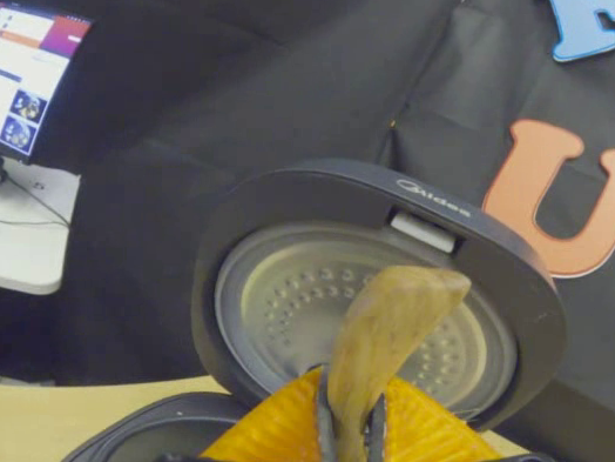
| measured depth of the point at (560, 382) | 522 mm |
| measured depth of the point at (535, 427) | 530 mm |
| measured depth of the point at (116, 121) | 882 mm |
